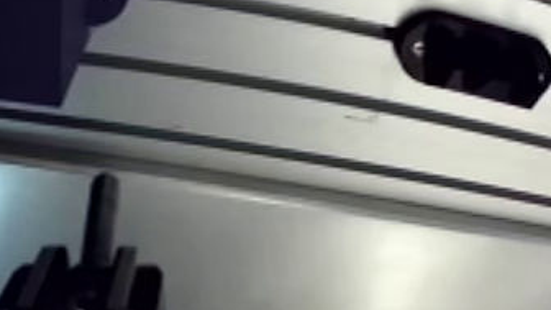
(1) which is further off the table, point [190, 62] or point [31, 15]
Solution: point [31, 15]
